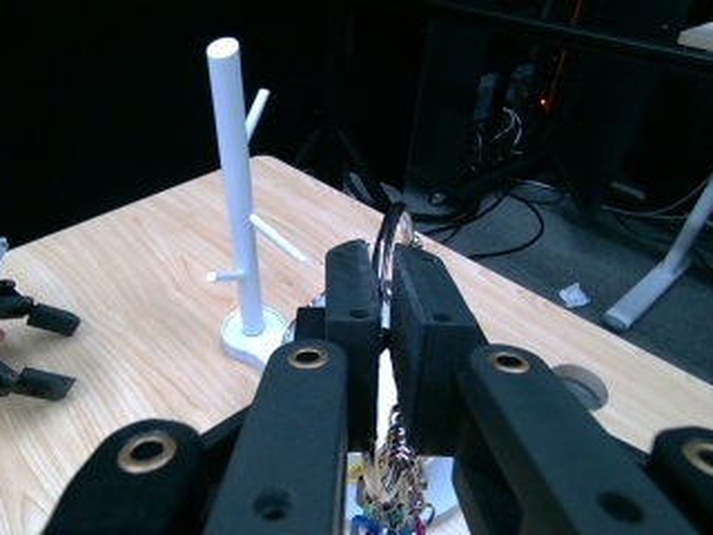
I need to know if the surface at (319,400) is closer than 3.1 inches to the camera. yes
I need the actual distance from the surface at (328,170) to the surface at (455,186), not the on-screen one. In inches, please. 18.1 inches
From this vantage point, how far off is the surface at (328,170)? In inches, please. 67.4 inches
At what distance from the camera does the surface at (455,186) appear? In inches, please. 69.1 inches
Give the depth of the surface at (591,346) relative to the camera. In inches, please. 18.0 inches
